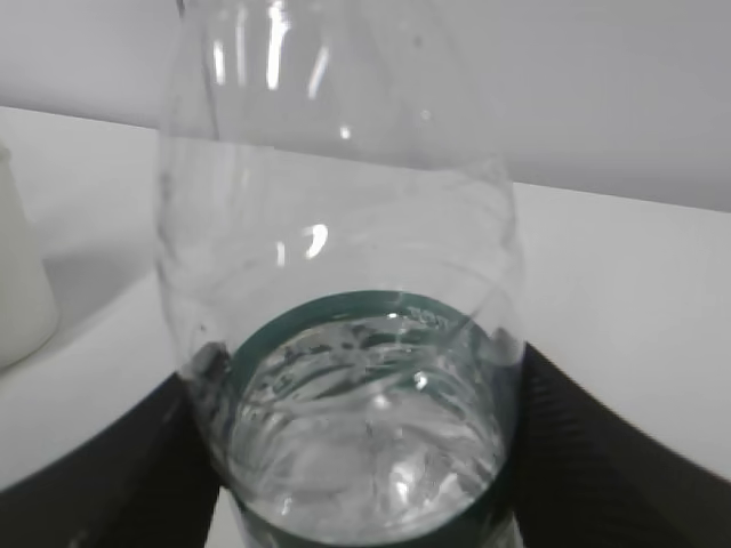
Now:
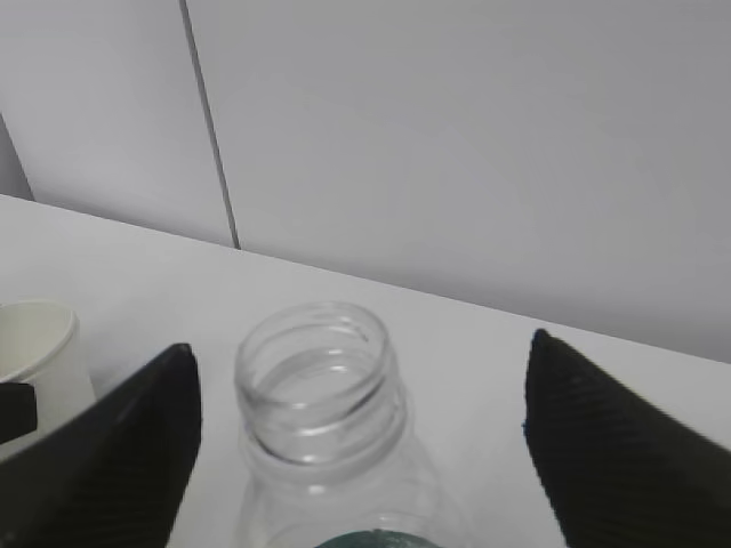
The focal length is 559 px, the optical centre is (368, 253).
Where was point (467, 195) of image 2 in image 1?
[465, 51]
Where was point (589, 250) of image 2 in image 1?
[603, 105]
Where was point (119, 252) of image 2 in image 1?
[84, 148]
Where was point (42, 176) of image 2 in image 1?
[5, 80]
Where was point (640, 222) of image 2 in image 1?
[662, 62]
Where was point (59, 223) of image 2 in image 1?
[23, 125]
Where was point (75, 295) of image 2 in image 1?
[34, 185]
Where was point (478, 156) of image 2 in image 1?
out of view
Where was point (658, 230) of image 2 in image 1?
[683, 70]
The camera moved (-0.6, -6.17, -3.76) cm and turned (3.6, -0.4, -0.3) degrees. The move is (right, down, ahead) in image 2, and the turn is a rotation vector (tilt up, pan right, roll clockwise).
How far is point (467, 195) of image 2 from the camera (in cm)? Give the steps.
Match in image 1: (465, 51)
Lens distortion: small
With the camera's turn undone = (465, 51) rotated by (-3.6, 0.4, 0.3) degrees = (468, 90)
Disparity in y = 90 - 195 = -105 px
Pixels from centre = 90 - 253 = -163 px
Depth = (focal length * move down - pixels from centre * move ahead) / disparity = (559 * (-6.17) - (-163) * (-3.76)) / (-105) = (-3449.03 - 612.88) / (-105) = -4061.91 / (-105) = 38.7 cm
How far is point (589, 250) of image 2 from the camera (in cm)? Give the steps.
Match in image 1: (603, 105)
Lens distortion: small
With the camera's turn undone = (603, 105) rotated by (-3.6, 0.4, 0.3) degrees = (605, 143)
Disparity in y = 143 - 250 = -107 px
Pixels from centre = 143 - 253 = -110 px
Depth = (focal length * move down - pixels from centre * move ahead) / disparity = (559 * (-6.17) - (-110) * (-3.76)) / (-107) = (-3449.03 - 413.6) / (-107) = -3862.63 / (-107) = 36.1 cm
